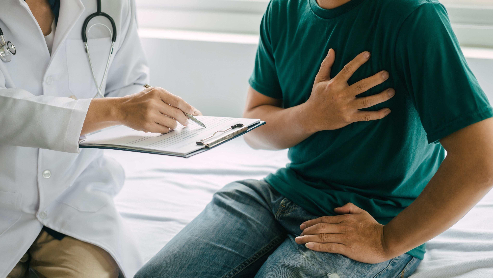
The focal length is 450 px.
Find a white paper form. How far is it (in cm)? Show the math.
Position in the image: (167, 139)
Edges: (80, 144), (258, 120)
Size in the image = √((258 − 80)² + (144 − 120)²) = 180 px
Real size ≈ 28.9 cm
Depth = focal length × real size ÷ size in the image = 450 × 28.9 ÷ 180 = 72.2 cm
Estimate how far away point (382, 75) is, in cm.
72.3
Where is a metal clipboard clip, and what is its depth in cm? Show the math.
Position in the image: (223, 137)
Edges: (197, 144), (247, 126)
Size in the image = √((247 − 197)² + (144 − 126)²) = 53 px
Real size ≈ 8.0 cm
Depth = focal length × real size ÷ size in the image = 450 × 8.0 ÷ 53 = 67.9 cm
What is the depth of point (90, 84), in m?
0.920
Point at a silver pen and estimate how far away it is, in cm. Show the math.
Position in the image: (186, 114)
Edges: (144, 84), (204, 127)
Size in the image = √((204 − 144)² + (127 − 84)²) = 74 px
Real size ≈ 12.4 cm
Depth = focal length × real size ÷ size in the image = 450 × 12.4 ÷ 74 = 75.4 cm
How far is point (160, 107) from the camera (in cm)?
72.7
